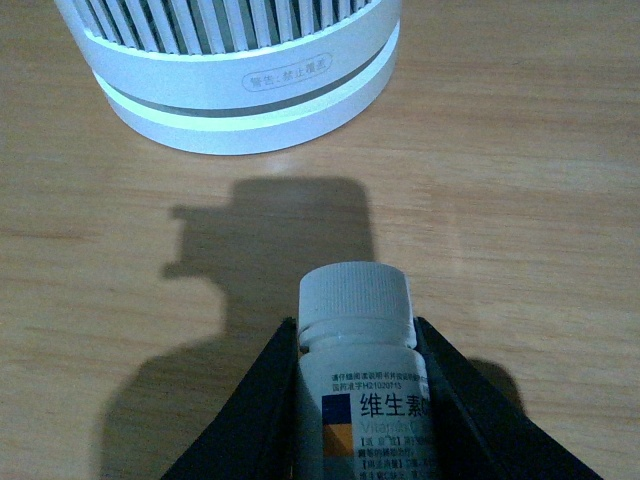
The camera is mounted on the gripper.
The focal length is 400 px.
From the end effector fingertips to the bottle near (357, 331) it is 1.8cm.
